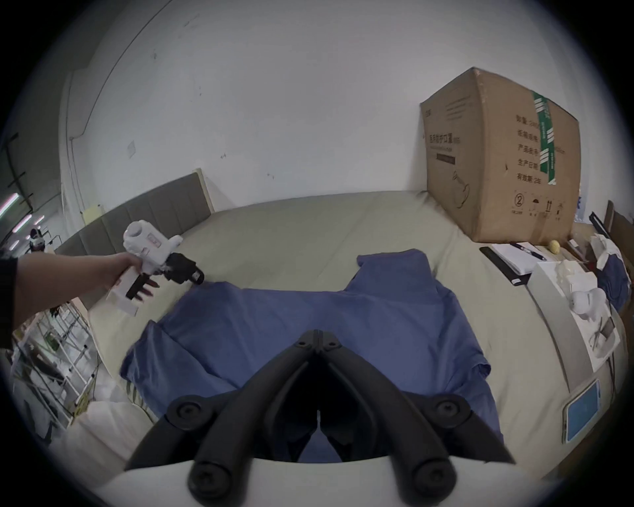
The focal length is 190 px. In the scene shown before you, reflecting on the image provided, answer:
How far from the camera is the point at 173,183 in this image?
37.36 inches

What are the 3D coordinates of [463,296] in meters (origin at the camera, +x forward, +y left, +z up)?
(0.280, -0.279, -0.080)

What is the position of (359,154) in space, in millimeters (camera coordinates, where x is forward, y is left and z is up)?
(916, -234, 538)

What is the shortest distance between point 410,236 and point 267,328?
0.445m

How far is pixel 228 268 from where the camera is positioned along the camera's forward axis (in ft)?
1.683

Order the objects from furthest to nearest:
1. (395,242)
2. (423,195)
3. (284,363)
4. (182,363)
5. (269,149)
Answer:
(269,149), (423,195), (395,242), (182,363), (284,363)

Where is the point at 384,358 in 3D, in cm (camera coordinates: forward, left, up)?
(22.6, -9.5, -14.7)

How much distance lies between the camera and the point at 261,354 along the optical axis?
254mm

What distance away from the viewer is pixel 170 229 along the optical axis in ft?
3.121

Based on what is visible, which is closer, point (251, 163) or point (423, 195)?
point (423, 195)

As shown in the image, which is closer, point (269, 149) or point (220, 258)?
point (220, 258)

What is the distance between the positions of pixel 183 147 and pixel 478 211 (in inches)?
72.25

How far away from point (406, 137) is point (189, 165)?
1552 mm

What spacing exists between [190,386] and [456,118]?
0.933 metres

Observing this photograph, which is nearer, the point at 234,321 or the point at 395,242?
the point at 234,321

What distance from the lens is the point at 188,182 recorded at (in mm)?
1077

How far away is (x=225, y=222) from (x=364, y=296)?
2.976ft

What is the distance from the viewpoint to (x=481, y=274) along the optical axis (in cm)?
30.9

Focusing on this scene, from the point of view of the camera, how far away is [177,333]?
0.298 m

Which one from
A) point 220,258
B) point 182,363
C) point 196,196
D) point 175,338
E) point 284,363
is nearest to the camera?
point 284,363

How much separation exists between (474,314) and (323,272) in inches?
12.71

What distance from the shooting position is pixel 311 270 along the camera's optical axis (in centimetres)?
43.6

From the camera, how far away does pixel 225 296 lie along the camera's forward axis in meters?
0.381
